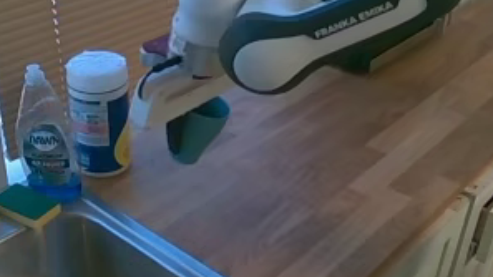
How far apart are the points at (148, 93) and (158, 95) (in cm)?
1.3
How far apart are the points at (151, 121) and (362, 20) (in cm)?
31.1
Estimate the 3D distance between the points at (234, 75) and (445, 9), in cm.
22.3
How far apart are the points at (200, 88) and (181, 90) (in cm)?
3.8
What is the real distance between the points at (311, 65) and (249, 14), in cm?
8.9
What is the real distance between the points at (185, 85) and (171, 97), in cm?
2.5
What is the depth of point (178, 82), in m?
0.868
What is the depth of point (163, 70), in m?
0.857
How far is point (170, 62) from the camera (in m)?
0.855
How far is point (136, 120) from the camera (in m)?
0.882
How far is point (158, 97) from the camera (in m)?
0.855
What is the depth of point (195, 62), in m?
0.852
